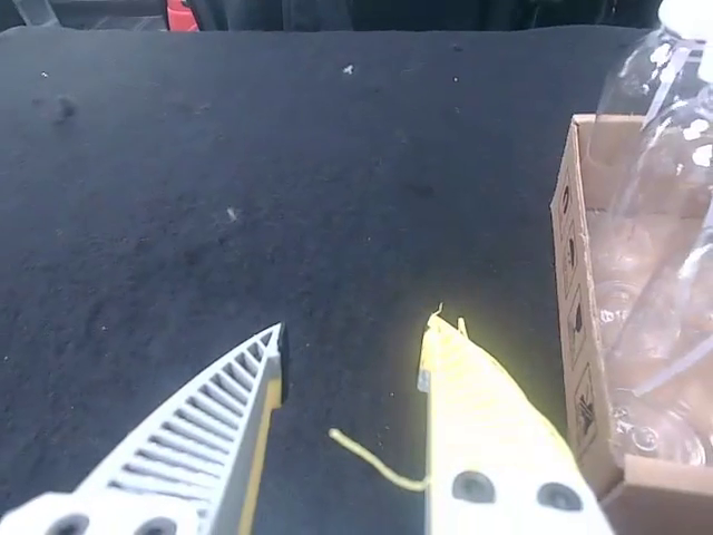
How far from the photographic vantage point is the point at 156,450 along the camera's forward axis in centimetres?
8.6

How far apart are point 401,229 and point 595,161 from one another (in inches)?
3.67

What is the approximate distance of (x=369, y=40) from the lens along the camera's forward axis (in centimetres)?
40.1

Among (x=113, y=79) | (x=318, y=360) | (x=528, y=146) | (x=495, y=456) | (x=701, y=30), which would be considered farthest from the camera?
(x=113, y=79)

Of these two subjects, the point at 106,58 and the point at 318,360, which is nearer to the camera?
the point at 318,360

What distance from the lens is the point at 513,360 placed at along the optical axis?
8.08 inches

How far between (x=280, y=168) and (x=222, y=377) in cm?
21.8

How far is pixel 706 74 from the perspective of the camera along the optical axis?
0.154m

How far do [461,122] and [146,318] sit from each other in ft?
0.707

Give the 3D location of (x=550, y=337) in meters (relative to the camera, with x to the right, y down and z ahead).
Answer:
(0.085, 0.031, 0.210)

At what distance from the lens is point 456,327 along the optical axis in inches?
8.63

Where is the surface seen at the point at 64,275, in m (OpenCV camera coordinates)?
(-0.149, 0.007, 0.270)

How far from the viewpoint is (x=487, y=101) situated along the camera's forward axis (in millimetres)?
327

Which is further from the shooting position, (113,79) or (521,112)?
(113,79)

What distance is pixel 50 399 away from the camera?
0.721 feet

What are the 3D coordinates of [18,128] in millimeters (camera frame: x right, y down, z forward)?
(-245, -100, 383)

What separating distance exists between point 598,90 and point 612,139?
0.451ft

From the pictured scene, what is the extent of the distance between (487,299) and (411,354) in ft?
0.145

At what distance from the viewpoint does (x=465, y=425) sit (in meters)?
0.094

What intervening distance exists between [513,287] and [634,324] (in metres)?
0.049

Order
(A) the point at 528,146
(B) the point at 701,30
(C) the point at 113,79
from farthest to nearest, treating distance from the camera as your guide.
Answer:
(C) the point at 113,79
(A) the point at 528,146
(B) the point at 701,30

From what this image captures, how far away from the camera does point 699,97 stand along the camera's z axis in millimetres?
159

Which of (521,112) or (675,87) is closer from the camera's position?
(675,87)
